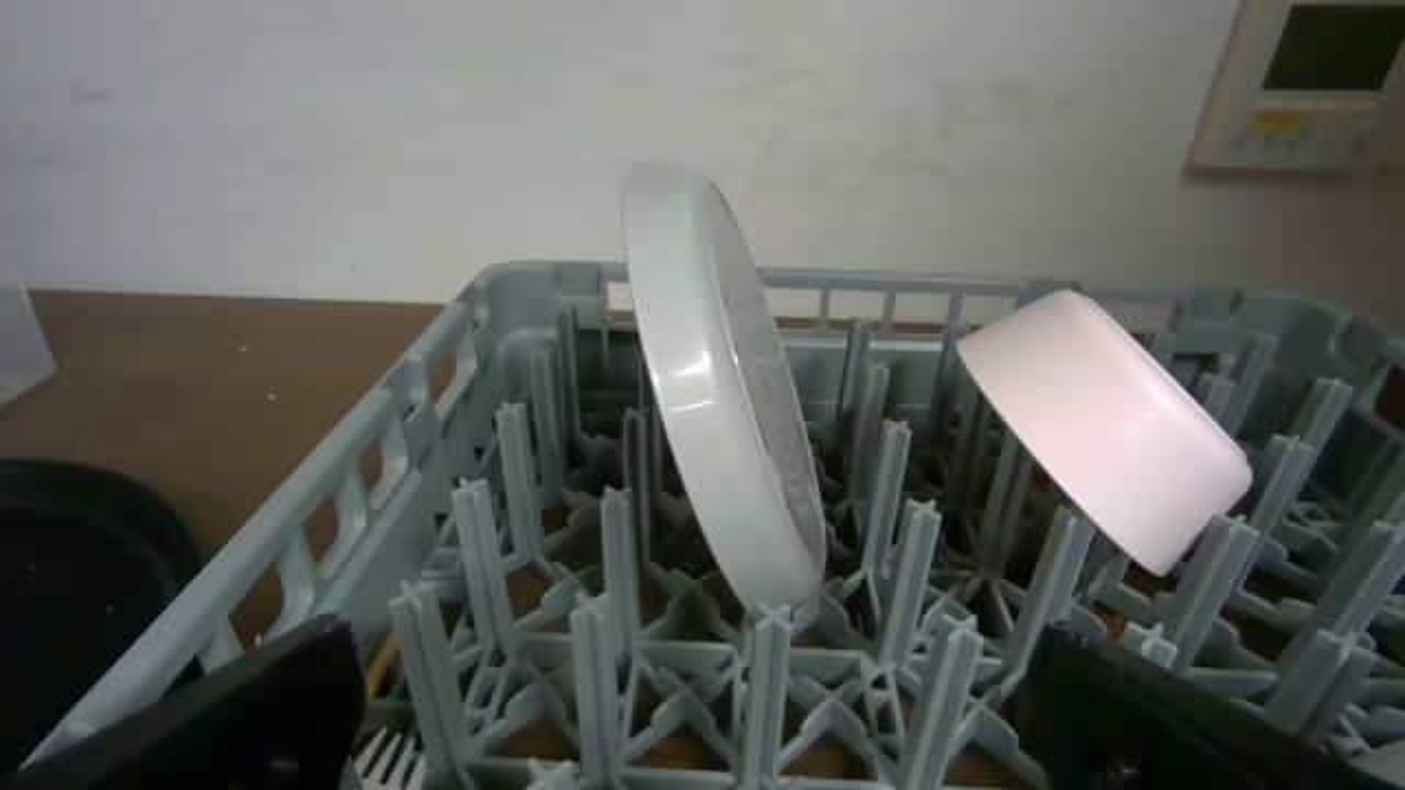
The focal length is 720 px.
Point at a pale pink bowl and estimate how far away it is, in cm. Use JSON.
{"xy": [1109, 429], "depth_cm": 24.3}
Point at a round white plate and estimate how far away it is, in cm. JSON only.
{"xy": [725, 376], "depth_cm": 20.6}
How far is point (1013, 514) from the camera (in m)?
0.307
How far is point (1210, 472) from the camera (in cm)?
24.5
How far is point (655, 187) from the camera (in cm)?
23.9
